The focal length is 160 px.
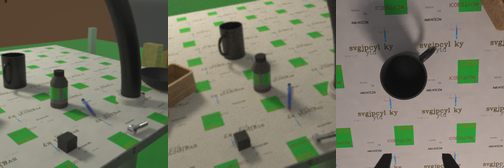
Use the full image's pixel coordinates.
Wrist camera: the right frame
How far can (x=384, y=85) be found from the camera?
0.940 feet

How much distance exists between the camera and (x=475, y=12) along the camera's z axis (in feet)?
1.186

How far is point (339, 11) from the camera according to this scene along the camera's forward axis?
1.163 feet

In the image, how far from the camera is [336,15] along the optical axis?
357mm

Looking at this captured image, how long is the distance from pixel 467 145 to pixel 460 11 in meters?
0.332

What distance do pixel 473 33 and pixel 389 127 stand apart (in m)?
0.306

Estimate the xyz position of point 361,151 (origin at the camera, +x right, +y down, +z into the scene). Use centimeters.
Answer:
(-15.7, 18.0, 43.4)

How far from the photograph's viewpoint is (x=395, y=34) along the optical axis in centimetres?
36.8

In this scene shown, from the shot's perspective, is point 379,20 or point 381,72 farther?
point 379,20

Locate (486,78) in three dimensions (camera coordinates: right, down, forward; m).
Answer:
(0.159, -0.013, 0.396)

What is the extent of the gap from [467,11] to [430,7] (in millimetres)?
82

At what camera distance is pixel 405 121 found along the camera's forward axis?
1.368 feet

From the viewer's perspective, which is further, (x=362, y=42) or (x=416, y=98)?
(x=416, y=98)

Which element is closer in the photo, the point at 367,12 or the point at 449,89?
the point at 367,12

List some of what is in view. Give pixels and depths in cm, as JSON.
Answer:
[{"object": "mug", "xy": [405, 74], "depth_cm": 38.5}]

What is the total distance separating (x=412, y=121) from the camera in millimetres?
418

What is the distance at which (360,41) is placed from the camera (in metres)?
0.370

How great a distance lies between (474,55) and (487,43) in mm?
38
